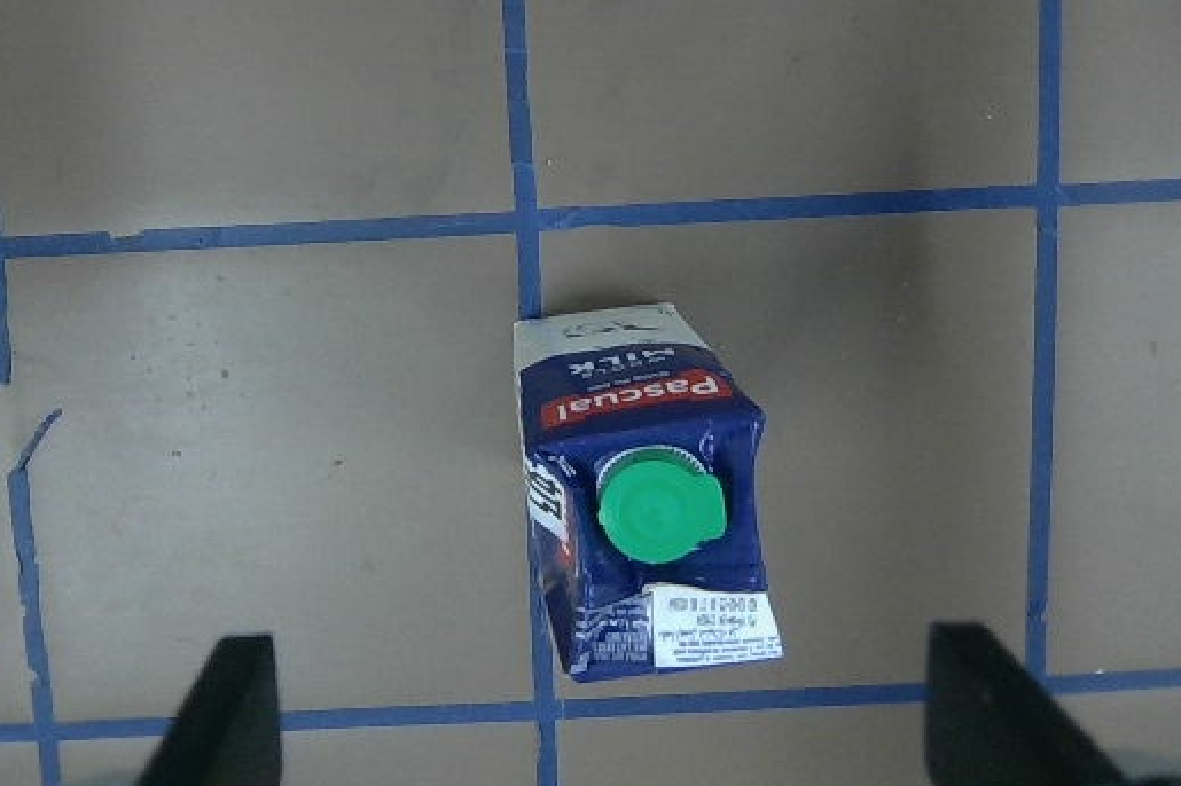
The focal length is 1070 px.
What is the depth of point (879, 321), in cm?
49.3
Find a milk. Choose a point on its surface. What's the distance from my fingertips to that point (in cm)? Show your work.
Where the fingertips would meet: pixel (594, 651), depth ≈ 16.0 cm
Milk: pixel (647, 500), depth ≈ 30.0 cm
Forward = object depth - fingertip depth = 30.0 - 16.0 = 14.0 cm
Right of the fingertips ≈ 2.5 cm
Down from the fingertips ≈ 0.8 cm
Total distance = √(forward² + right² + down²) = √(14.0² + 2.5² + 0.8²) = 14.2 cm
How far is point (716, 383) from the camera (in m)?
0.329
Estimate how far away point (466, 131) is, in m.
0.480
